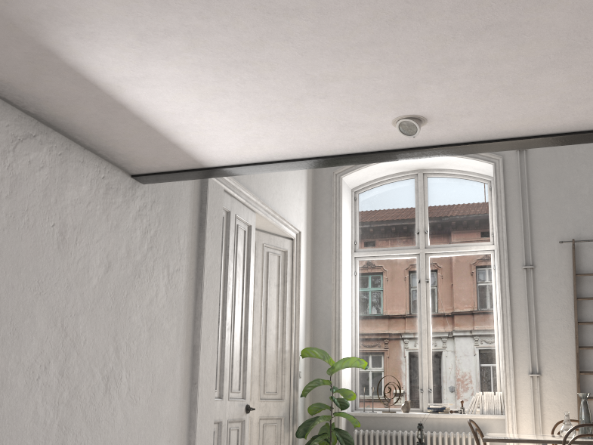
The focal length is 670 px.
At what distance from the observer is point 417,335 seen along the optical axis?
7.94 meters

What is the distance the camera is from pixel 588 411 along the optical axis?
19.0 feet

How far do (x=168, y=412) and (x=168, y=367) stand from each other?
0.31 metres

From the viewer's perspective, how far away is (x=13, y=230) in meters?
3.31

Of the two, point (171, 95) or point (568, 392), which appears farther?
point (568, 392)

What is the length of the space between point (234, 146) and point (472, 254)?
4.90m

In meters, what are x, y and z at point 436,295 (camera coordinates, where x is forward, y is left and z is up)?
(7.99, -1.68, -0.88)

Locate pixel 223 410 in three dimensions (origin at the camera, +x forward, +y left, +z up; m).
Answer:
(5.45, 0.60, -1.54)

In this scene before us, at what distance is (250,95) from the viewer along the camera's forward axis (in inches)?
126

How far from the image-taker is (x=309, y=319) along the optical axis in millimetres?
7775

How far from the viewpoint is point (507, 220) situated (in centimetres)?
745

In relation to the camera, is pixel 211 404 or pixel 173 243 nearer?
pixel 173 243

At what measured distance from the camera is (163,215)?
471cm

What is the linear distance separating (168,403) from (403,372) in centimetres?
397

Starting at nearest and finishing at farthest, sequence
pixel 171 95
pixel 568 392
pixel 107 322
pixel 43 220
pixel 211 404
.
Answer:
pixel 171 95, pixel 43 220, pixel 107 322, pixel 211 404, pixel 568 392

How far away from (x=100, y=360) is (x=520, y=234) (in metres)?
5.07

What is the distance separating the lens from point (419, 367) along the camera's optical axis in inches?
308

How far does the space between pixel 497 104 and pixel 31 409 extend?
107 inches

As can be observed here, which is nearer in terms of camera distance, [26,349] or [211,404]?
[26,349]

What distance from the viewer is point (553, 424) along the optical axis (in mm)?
6767

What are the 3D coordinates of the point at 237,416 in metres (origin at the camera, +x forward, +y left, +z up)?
(5.71, 0.51, -1.67)

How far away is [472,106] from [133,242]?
2.28 m

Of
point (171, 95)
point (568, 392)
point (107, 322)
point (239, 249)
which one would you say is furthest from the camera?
point (568, 392)
